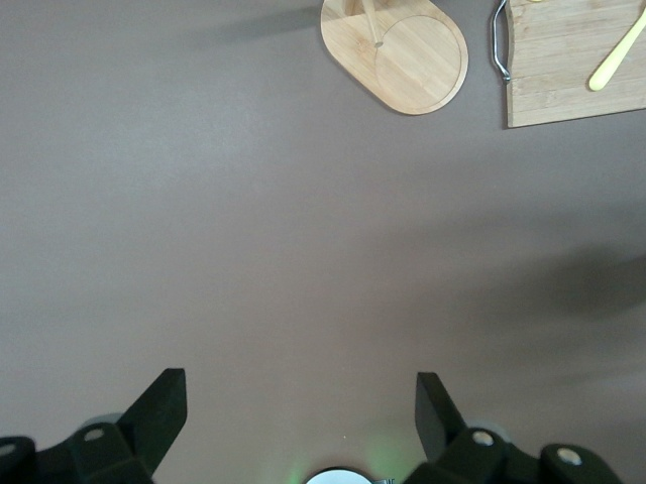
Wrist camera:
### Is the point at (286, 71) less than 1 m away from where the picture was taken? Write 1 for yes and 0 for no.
1

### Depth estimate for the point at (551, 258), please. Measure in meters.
approximately 0.613 m

